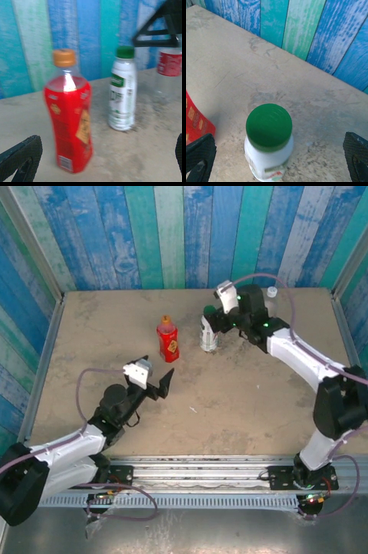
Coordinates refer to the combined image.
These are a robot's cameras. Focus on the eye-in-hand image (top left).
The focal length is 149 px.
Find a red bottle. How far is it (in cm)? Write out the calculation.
Pixel: (68, 121)
Edge pixels: (48, 111), (89, 110)
Size in the image = sqrt((89 - 48)^2 + (111 - 110)^2) = 41 px
Actual size ≈ 6.3 cm
Distance from the camera = focal length * actual size / size in the image = 149 * 6.3 / 41 = 22.9 cm
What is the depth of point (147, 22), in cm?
22.4
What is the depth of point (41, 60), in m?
0.527
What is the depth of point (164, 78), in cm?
44.1
